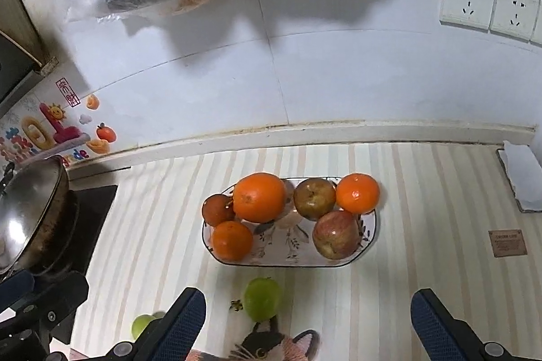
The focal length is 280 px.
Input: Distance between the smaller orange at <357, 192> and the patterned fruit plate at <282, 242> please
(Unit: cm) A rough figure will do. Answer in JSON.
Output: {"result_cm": 14}
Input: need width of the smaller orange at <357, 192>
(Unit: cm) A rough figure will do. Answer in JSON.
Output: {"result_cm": 6}
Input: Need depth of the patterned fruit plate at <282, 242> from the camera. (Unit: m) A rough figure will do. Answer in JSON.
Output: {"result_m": 0.42}
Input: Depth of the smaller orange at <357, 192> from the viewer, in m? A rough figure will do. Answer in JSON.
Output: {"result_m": 0.37}
